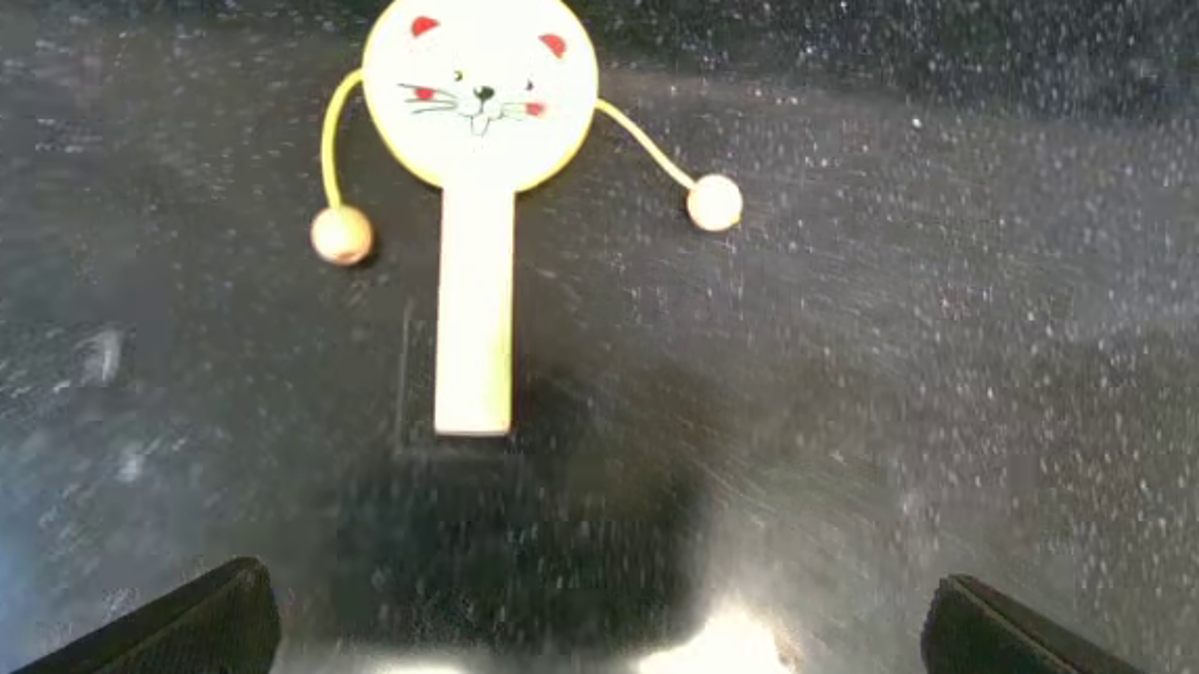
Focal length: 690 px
Prompt: From the image, estimate how long the wooden handle really is. (Unit: centimeters) Leave out the unit.
Response: 5.2

Prompt: Please give distance of the wooden handle located at 471,411 from the wooden rattle drum located at 476,76. (Unit: centimeters) Leave out the unit.
Response: 7.1

Prompt: How wide must the gripper open to fit around the wooden handle in centimeters? Leave out the unit.
Response: 1.4

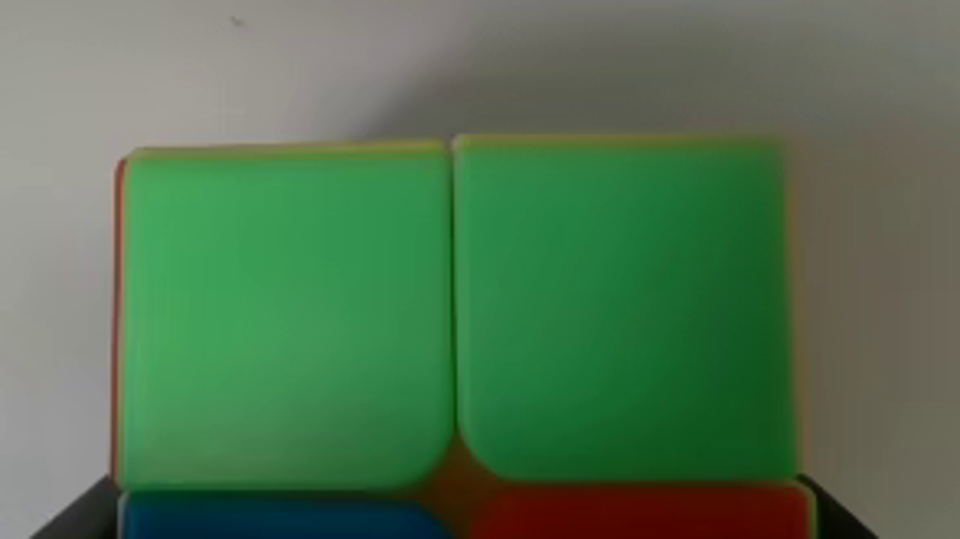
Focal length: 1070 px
Prompt: How wide must the gripper open to fit around the cube located at 618,230 in centimeters? Leave out the unit.
Response: 2.6

